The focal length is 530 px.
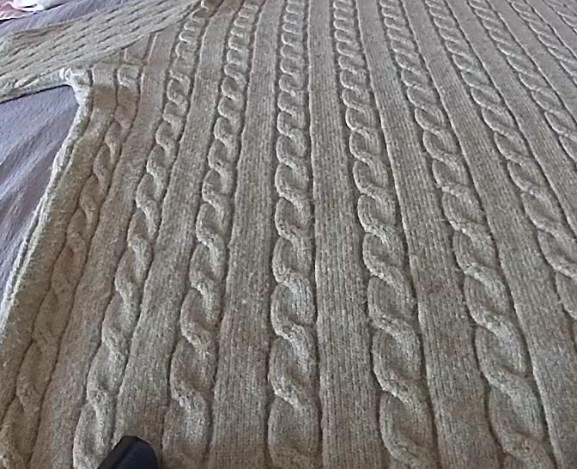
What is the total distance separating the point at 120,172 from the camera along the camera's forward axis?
176 mm

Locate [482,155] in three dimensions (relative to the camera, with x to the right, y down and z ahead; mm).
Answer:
(59, -26, 156)

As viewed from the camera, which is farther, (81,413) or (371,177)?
(371,177)

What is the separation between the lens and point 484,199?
141mm

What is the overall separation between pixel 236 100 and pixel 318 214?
0.251ft

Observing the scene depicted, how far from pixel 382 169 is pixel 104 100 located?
0.130m

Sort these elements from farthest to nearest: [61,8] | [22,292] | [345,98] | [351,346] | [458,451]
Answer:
[61,8], [345,98], [22,292], [351,346], [458,451]

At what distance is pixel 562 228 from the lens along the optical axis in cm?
12.9

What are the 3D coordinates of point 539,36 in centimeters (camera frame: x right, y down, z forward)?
(11.6, -9.9, 22.2)

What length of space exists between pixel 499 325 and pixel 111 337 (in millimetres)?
93

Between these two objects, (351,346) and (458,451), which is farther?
(351,346)

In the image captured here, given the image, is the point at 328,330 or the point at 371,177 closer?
the point at 328,330

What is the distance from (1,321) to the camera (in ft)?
0.434

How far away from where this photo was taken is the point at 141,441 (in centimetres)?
9.6

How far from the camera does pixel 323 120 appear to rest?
0.588 ft

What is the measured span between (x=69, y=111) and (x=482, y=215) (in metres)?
0.200

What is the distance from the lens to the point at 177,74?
0.226m

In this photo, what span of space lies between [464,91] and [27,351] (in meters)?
0.168

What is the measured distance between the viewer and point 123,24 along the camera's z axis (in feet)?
0.978

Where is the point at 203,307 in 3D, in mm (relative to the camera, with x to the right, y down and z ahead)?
(-21, 17, 129)

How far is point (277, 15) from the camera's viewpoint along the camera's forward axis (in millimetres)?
259

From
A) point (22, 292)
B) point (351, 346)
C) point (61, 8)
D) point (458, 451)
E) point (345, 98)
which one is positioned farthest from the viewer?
point (61, 8)

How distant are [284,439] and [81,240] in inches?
3.59
